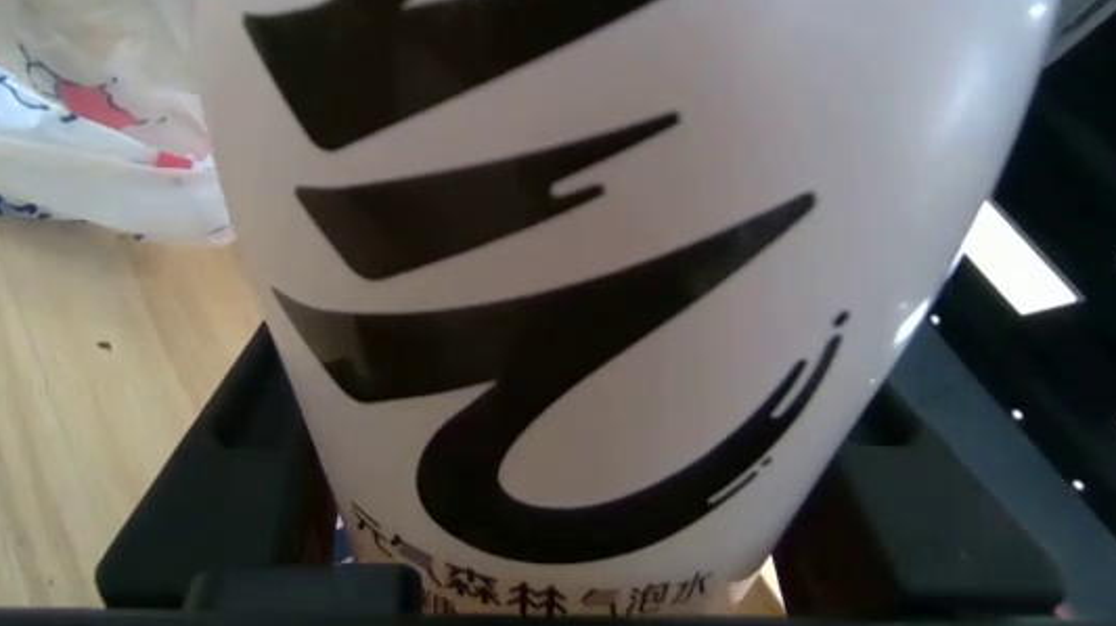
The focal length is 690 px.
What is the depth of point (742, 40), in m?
0.045
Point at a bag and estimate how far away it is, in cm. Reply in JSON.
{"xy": [53, 124], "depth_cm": 21.7}
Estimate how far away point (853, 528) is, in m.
0.073
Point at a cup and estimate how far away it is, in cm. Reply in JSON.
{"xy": [616, 206], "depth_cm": 5.1}
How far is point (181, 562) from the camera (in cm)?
6.6
